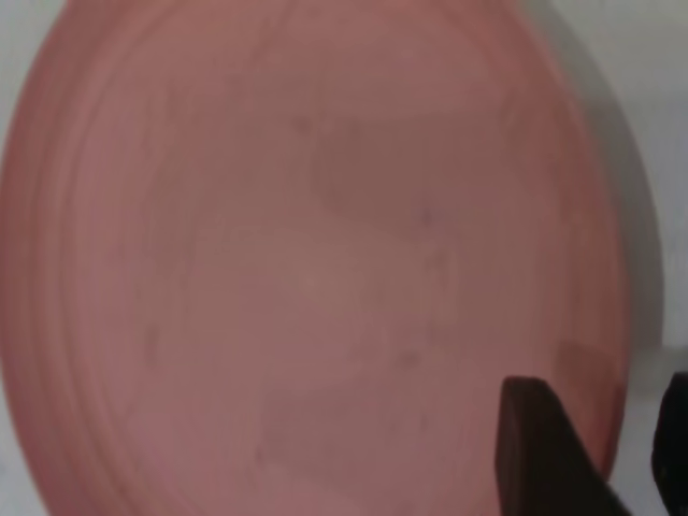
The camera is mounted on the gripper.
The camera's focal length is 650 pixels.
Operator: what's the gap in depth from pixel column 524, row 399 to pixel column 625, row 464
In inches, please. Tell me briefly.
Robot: About 1.1 in further away.
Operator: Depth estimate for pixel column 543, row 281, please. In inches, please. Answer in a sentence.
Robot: I'd say 5.7 in.
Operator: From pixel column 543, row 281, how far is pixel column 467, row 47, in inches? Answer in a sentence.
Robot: It's about 2.2 in.
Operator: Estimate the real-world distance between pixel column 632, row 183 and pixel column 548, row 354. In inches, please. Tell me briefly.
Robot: Around 1.6 in, point to point.
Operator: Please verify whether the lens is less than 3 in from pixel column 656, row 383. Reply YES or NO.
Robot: NO
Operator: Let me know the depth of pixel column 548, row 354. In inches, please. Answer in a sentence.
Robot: It's roughly 5.7 in from the lens.
